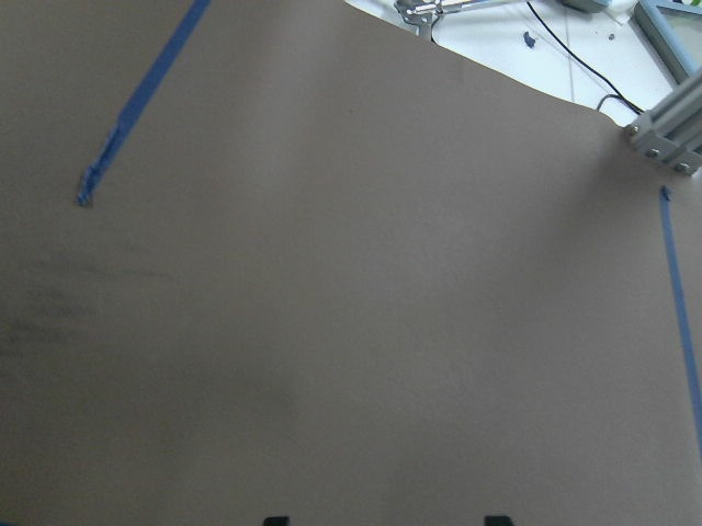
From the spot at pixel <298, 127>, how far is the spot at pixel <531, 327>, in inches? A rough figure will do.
8 in.
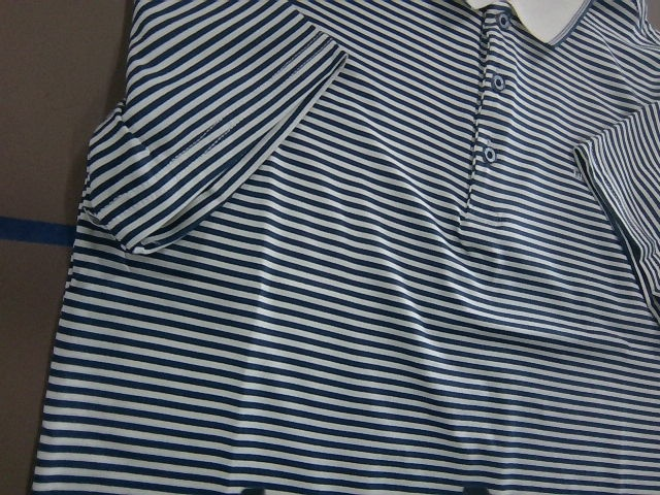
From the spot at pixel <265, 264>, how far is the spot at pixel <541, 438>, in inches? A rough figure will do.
8 in.
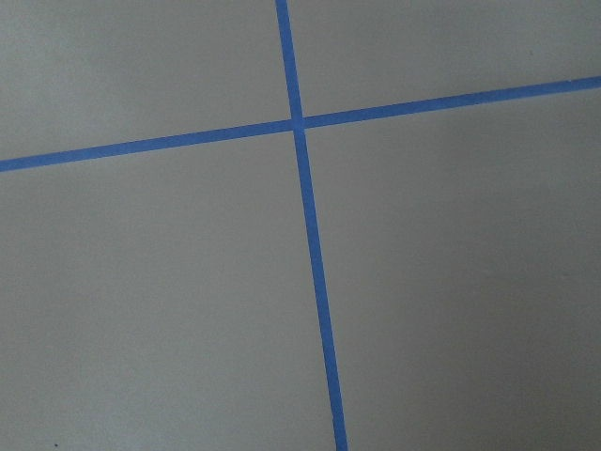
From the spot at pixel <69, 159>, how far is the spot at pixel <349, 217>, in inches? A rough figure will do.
10 in.
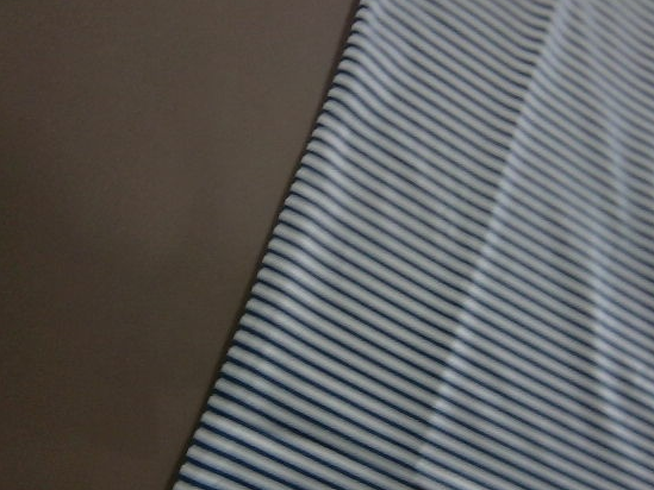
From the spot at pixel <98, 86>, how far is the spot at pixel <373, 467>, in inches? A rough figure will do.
9 in.
